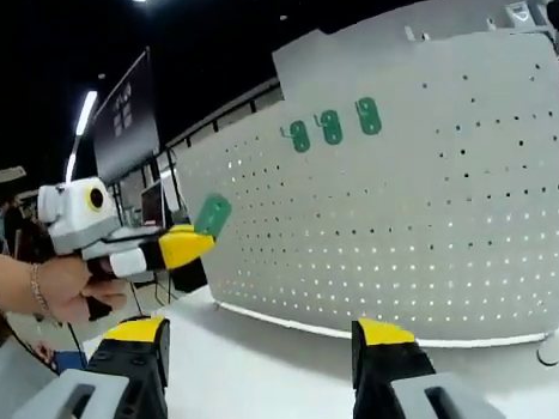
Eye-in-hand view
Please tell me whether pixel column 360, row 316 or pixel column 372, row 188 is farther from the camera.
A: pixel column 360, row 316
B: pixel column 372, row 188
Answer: A: pixel column 360, row 316
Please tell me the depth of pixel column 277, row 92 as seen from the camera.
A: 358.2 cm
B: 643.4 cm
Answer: A: 358.2 cm
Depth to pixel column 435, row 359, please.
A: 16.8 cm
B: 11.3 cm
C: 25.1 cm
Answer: C: 25.1 cm
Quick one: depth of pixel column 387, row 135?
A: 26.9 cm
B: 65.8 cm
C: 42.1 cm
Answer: A: 26.9 cm
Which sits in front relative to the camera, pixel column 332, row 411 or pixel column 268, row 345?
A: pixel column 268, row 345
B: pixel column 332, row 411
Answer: B: pixel column 332, row 411
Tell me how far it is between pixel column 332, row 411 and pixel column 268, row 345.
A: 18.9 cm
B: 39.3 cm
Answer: A: 18.9 cm
